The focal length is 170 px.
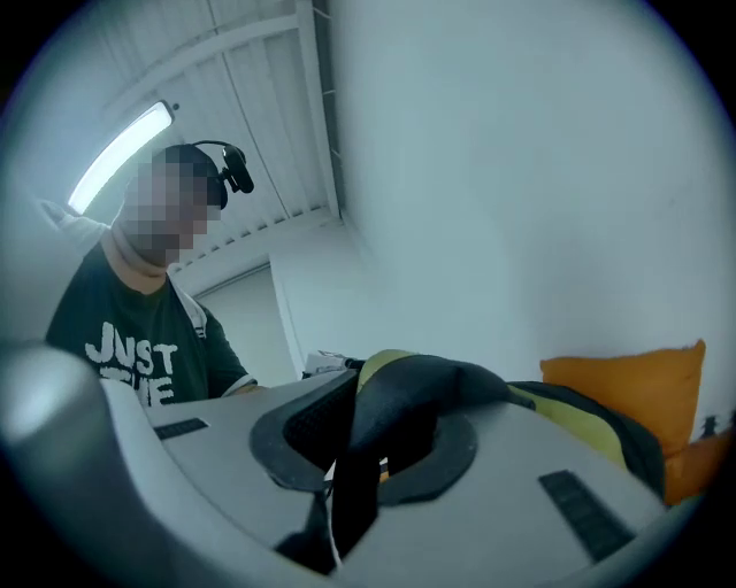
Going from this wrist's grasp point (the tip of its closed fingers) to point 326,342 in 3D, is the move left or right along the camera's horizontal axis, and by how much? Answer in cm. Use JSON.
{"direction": "left", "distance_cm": 39.1}

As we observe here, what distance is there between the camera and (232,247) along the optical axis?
5.837 feet

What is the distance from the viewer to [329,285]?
5.566 ft

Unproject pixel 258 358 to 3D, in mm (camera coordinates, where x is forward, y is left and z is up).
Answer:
(1615, 1206, -730)

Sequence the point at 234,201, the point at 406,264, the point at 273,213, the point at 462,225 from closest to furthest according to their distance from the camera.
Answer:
the point at 462,225
the point at 406,264
the point at 234,201
the point at 273,213

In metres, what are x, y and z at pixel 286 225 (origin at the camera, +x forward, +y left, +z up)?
(1.900, 1.001, 0.788)

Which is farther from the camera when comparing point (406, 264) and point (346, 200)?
point (346, 200)

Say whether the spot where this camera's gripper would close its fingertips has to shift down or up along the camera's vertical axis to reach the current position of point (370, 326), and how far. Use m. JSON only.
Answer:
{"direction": "down", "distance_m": 0.268}

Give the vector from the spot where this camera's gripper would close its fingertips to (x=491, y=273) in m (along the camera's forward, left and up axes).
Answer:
(0.336, -0.357, 0.103)

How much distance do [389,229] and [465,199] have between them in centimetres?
60.7

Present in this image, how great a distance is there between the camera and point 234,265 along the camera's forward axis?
1732 millimetres

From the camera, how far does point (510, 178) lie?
0.280 meters

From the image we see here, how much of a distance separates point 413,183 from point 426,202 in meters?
0.103

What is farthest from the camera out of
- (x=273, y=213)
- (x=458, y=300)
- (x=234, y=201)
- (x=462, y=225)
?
(x=273, y=213)

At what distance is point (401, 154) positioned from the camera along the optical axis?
1.943 ft

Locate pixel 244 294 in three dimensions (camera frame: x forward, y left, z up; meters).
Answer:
(1.841, 1.526, -0.041)

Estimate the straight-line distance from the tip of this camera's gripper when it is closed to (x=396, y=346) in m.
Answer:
1.460

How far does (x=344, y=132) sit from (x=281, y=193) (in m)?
0.935

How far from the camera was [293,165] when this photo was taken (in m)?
1.356

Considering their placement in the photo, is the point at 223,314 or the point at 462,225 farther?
the point at 223,314

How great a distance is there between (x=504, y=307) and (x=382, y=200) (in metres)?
0.832

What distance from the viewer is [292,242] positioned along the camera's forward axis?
74.05 inches

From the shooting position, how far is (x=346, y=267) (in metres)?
1.765

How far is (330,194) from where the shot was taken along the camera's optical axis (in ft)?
5.425

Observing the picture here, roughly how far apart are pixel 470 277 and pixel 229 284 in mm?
2527

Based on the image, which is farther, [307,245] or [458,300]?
[307,245]

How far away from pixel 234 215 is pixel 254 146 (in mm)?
783
